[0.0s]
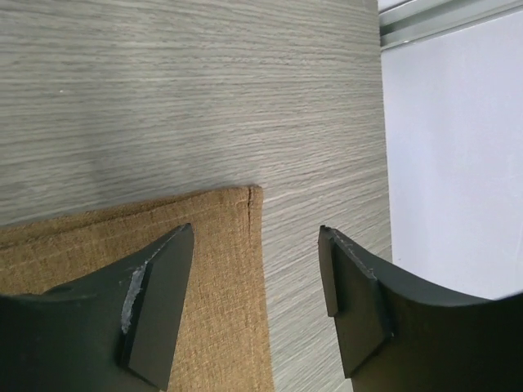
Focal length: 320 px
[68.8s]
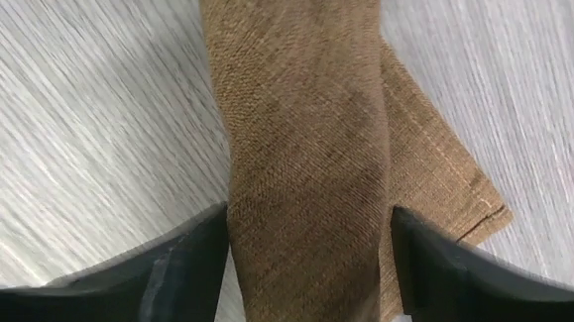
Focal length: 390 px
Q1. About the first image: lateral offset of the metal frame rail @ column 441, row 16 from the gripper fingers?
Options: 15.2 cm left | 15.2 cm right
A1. 15.2 cm right

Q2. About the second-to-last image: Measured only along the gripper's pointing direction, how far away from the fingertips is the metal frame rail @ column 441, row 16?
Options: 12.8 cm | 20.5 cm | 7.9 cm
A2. 20.5 cm

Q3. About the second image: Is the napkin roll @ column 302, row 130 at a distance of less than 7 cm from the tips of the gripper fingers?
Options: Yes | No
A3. Yes

